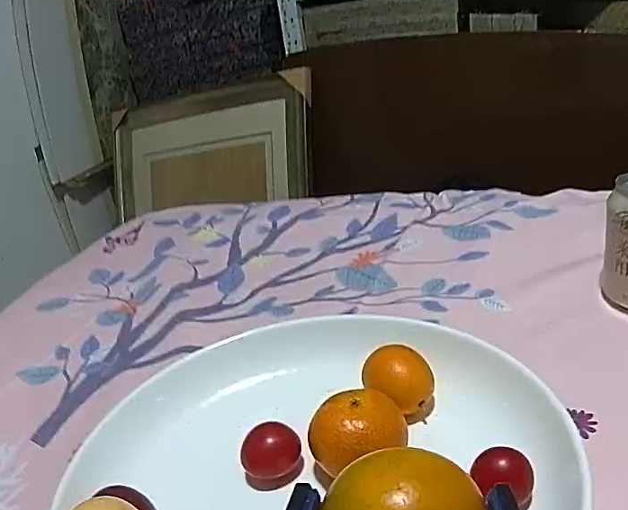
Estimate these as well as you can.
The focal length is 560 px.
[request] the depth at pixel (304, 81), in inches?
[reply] 52.3
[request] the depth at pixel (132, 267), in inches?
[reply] 23.4
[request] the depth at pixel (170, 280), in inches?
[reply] 20.9
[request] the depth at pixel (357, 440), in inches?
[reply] 9.4
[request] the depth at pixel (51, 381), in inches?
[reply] 16.4
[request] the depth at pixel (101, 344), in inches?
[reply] 17.8
